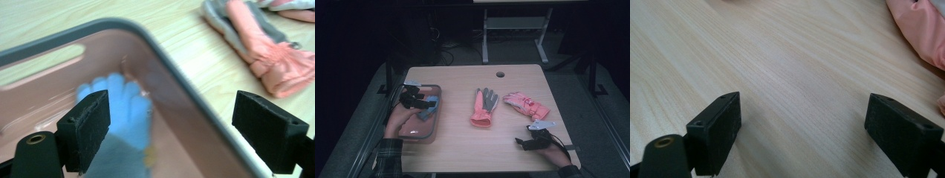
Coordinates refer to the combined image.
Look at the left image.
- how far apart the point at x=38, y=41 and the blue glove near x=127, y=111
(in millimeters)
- Approximately 111 millimeters.
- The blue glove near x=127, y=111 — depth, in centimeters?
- Approximately 19.5 centimeters.
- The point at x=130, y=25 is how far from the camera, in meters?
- Approximately 0.151 meters.
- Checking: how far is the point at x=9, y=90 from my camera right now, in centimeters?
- Approximately 14.8 centimeters.
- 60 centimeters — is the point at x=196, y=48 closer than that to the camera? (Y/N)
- Y.
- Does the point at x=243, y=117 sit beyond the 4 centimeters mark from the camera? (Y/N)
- Y.
